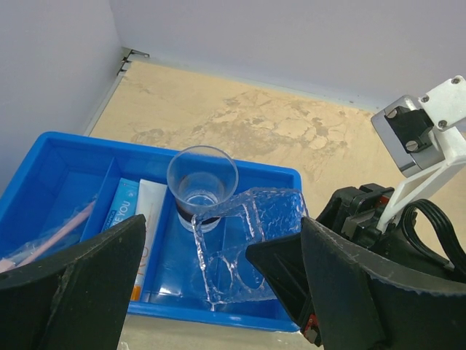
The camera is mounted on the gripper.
Would the gripper have to move left or right to meet the blue toothpaste tube at (125, 200)? Return JSON.
Answer: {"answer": "left"}
Which one's nearer to the gripper jaws — the cup at (201, 173) or the blue bin at (67, 169)? Return JSON.
Answer: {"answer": "cup"}
What forward advance puts the fingertips level with the blue toothpaste tube at (125, 200) (millimetres)? Return JSON.
Answer: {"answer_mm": 161}
